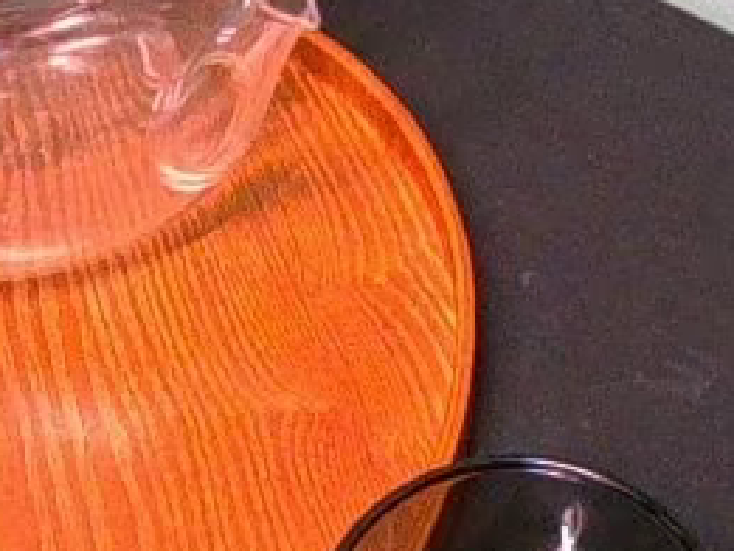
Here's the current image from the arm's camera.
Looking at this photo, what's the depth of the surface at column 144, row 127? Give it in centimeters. 27.0 cm
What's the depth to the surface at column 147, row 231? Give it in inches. 11.4 in
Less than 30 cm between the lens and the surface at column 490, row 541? yes
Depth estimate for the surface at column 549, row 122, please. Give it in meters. 0.346 m
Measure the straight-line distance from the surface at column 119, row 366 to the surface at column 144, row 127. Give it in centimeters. 5.9 cm
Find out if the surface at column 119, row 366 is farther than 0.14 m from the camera yes
